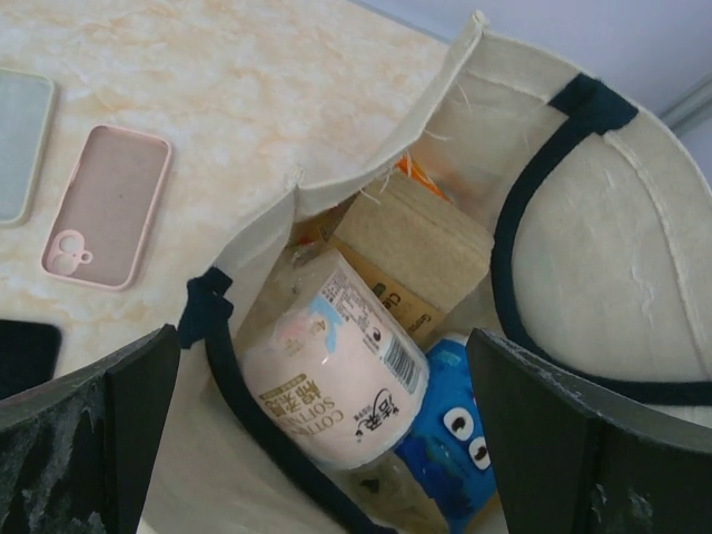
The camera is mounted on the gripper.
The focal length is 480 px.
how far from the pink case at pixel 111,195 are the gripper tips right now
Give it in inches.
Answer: roughly 14.0 in
